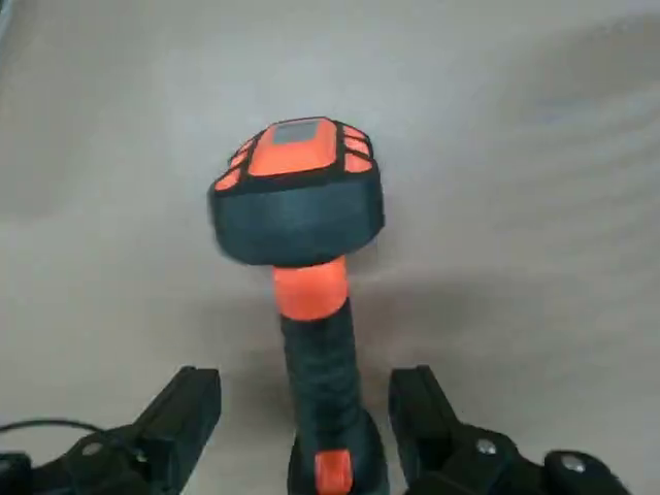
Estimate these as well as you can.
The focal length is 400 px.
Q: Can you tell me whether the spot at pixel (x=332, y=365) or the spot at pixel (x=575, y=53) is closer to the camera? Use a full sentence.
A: Of the spot at pixel (x=575, y=53) and the spot at pixel (x=332, y=365), the one nearer the lens is the spot at pixel (x=332, y=365).
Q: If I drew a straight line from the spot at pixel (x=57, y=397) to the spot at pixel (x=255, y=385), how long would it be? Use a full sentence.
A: The distance from the spot at pixel (x=57, y=397) to the spot at pixel (x=255, y=385) is 12.2 centimeters.
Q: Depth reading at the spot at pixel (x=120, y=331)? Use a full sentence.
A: The spot at pixel (x=120, y=331) is at a depth of 23.8 centimeters.
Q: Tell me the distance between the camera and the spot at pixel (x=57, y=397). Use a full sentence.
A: The spot at pixel (x=57, y=397) has a depth from the camera of 24.2 centimeters.
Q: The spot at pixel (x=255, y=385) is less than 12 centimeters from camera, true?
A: no
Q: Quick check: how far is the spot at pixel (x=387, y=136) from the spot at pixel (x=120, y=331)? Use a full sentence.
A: The estimated distance from the spot at pixel (x=120, y=331) to the spot at pixel (x=387, y=136) is 19.5 centimeters.
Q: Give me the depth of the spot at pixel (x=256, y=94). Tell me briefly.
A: The spot at pixel (x=256, y=94) sits 22.5 centimeters from the camera.
